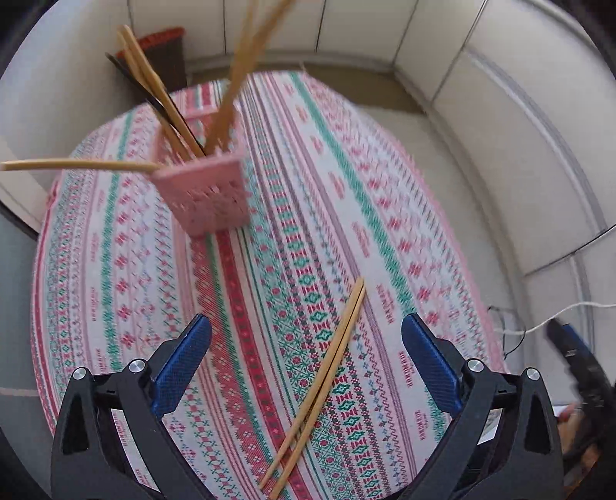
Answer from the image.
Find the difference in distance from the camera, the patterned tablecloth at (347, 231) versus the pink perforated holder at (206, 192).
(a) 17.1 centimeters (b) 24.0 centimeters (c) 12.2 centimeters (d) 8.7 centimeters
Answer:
d
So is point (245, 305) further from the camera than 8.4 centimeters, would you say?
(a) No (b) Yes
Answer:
b
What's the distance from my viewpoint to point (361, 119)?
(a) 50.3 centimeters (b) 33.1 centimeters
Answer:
b
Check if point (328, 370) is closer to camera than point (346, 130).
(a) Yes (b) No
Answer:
a
